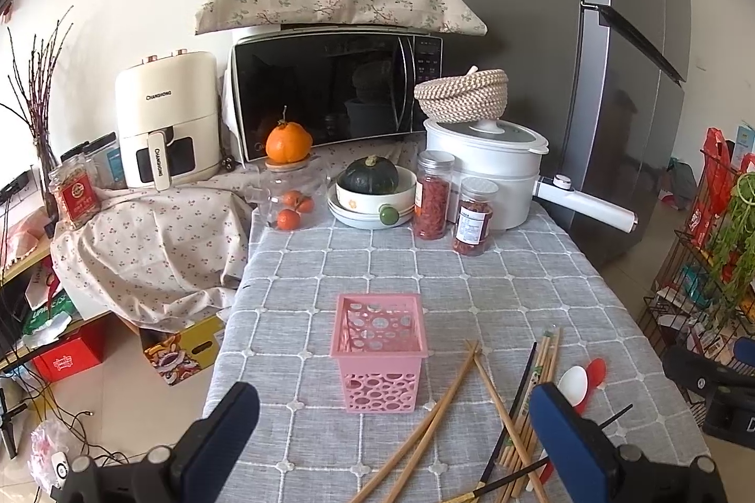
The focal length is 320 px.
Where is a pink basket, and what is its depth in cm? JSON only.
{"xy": [379, 341], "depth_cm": 33.7}
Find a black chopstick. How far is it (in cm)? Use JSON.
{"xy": [521, 386], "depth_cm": 33.1}
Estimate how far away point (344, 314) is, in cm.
29.4
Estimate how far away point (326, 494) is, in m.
0.244
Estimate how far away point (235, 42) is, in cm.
39.2
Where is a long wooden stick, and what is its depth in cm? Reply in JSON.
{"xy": [469, 361], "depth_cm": 35.7}
